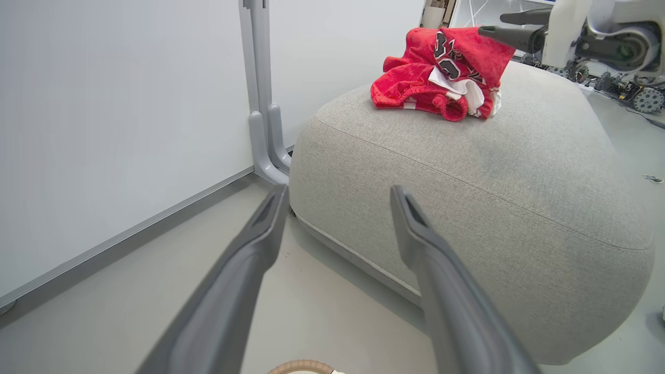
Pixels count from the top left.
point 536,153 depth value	0.36m
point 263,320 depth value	0.47m
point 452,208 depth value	0.34m
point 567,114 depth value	0.51m
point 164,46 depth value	0.43m
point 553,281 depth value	0.30m
